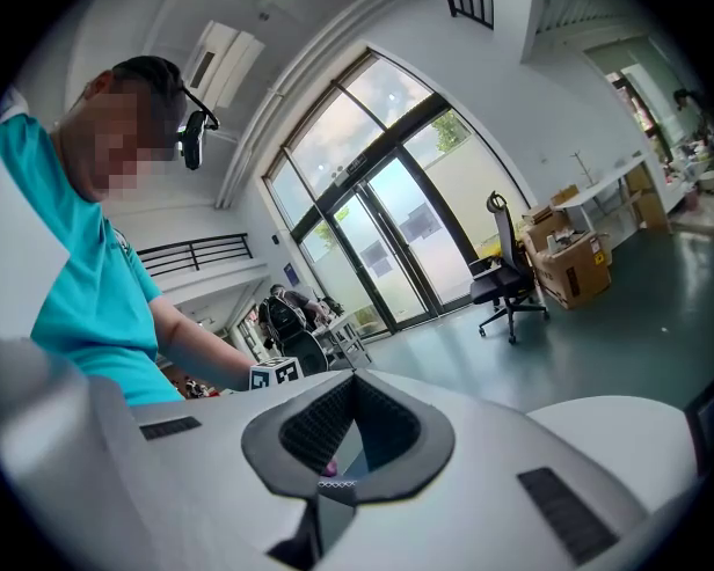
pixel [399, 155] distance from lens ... 2.15 m
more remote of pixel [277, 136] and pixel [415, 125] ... pixel [277, 136]
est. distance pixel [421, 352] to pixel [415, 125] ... 3.03 m
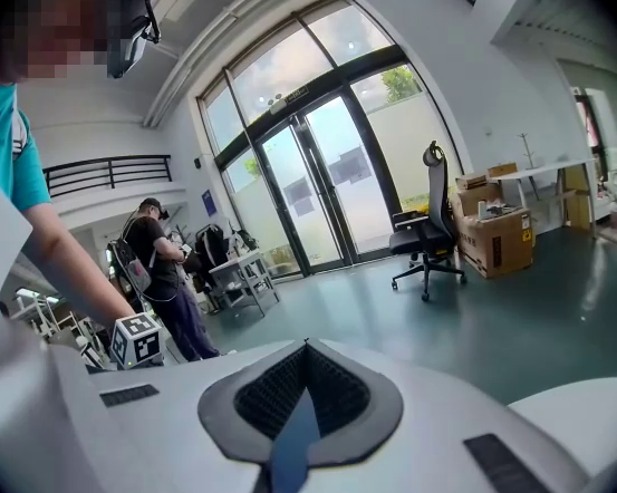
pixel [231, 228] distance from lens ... 2.76 m
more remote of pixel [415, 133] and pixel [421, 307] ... pixel [415, 133]
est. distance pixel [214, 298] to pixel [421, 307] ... 3.30 m
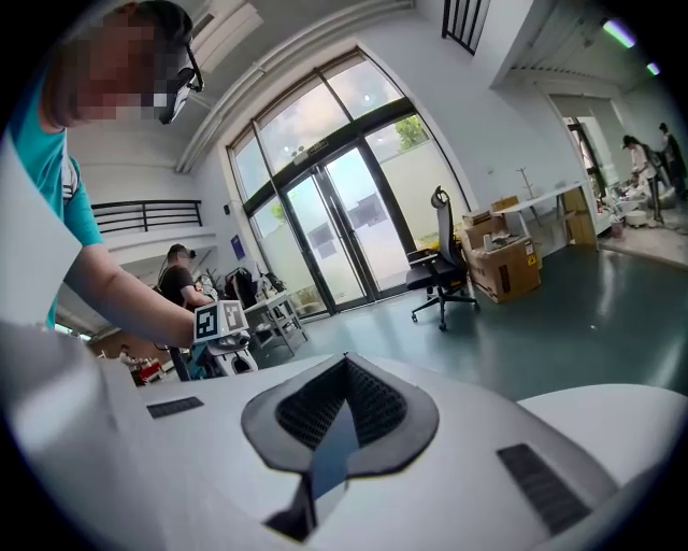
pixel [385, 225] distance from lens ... 2.30 m
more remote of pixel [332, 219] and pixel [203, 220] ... pixel [203, 220]
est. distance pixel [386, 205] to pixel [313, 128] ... 1.94 m
